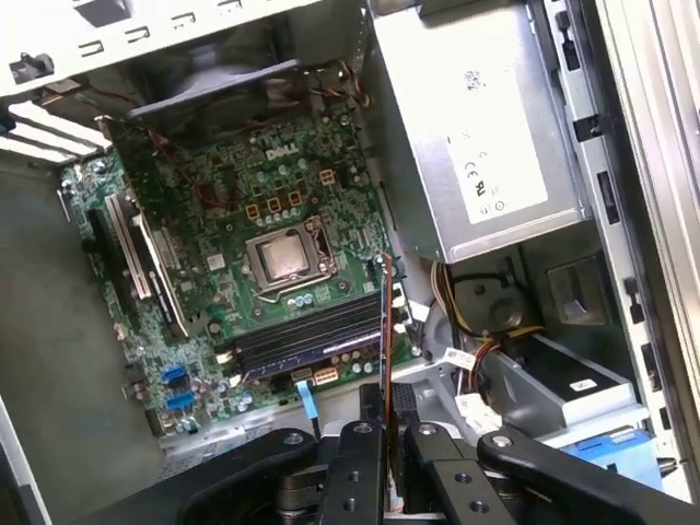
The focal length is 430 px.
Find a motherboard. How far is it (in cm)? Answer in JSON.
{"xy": [234, 251], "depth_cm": 36.4}
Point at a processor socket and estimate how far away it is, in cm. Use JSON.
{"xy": [292, 256], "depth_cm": 36.0}
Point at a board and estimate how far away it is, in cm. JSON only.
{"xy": [195, 197], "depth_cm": 35.9}
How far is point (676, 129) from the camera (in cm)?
20.3
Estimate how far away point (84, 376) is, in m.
0.315
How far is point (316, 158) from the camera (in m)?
0.359
